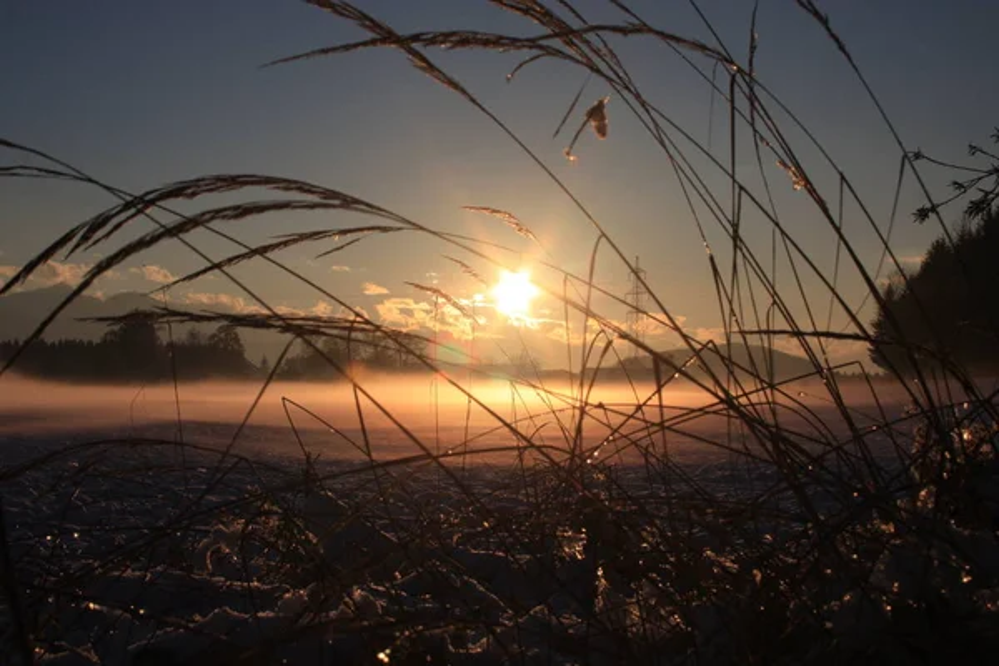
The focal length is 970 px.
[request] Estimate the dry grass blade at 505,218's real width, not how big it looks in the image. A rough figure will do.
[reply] around 1 centimeter
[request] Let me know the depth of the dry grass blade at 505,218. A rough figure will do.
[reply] around 107 centimeters
